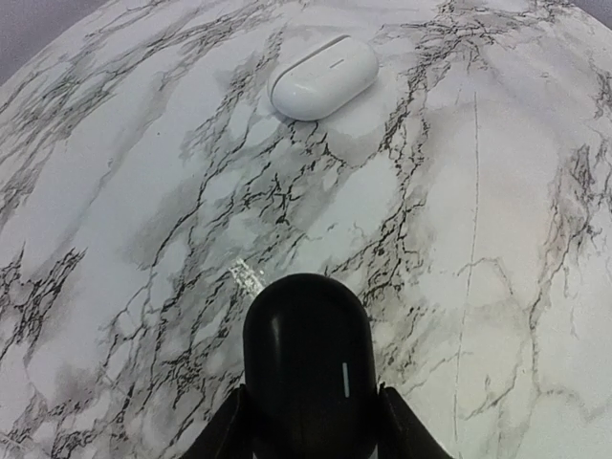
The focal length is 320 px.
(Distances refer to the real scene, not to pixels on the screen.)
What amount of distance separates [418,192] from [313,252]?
0.056 metres

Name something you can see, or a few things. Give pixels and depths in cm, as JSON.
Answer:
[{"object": "charging case", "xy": [307, 368], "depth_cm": 8.1}, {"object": "white oval case", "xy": [323, 76], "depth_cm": 14.4}]

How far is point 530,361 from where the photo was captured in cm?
11.0

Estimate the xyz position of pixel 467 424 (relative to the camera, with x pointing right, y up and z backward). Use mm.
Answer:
(61, -74, -103)

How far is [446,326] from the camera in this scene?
0.391ft

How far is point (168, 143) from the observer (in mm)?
162

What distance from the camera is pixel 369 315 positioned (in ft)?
0.403

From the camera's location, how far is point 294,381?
0.262 feet

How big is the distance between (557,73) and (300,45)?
20.1 cm

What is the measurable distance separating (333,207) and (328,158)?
0.089 feet

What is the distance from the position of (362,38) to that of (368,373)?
205mm

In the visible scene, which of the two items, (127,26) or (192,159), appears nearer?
(192,159)

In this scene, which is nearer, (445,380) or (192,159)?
(445,380)

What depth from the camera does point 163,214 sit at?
5.69 inches

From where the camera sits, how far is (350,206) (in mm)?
141

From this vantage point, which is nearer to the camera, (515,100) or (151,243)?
(151,243)

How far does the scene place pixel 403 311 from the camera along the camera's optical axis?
123mm

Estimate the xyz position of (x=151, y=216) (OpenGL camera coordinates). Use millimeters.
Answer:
(-78, 9, -145)
